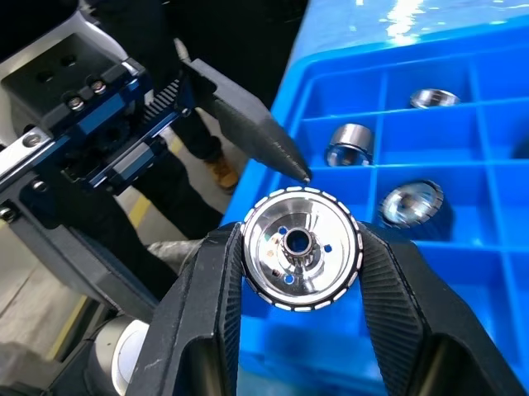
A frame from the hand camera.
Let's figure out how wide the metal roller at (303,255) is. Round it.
3 cm
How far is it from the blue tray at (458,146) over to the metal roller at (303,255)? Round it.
16 cm
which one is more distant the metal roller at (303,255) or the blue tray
the blue tray
